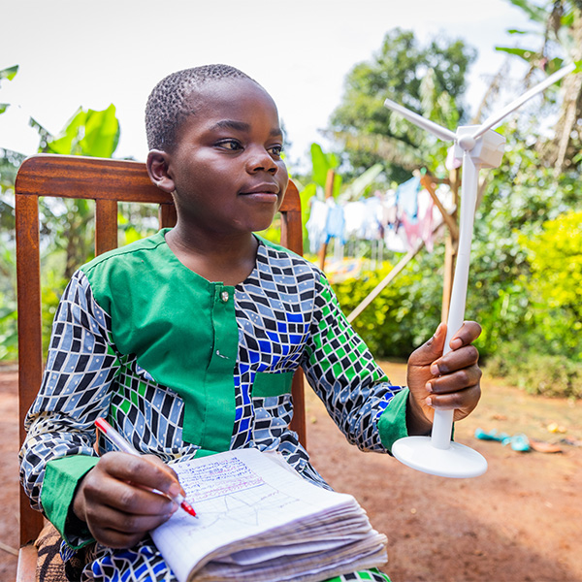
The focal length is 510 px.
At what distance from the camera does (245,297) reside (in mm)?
1277

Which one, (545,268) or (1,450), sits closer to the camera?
(1,450)

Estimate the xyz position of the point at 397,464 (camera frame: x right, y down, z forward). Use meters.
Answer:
(0.74, 1.20, 3.55)

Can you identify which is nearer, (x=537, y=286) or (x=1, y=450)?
(x=1, y=450)

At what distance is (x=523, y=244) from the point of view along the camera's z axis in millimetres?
5977

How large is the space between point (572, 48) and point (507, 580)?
8680mm

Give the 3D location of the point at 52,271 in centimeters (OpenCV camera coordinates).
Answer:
(-342, -29, 736)

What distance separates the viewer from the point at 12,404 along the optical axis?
4613 mm

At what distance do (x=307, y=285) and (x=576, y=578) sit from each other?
74.1 inches

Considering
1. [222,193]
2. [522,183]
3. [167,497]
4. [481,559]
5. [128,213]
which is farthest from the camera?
[128,213]

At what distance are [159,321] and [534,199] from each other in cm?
643

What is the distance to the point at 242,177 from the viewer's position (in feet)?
3.82

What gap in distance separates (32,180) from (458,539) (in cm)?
243

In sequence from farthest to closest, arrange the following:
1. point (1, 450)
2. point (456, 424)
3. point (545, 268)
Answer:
point (545, 268), point (456, 424), point (1, 450)

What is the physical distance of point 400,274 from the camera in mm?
7574

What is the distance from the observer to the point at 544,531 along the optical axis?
2.59 metres

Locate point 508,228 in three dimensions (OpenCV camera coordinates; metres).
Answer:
(2.82, -0.81, 6.64)

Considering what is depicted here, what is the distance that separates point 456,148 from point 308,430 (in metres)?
3.58

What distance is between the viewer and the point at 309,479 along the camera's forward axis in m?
1.19

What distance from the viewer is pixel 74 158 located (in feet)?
4.42

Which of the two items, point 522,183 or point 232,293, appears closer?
point 232,293

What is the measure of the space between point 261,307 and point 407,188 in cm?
433

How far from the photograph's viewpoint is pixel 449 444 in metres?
1.00
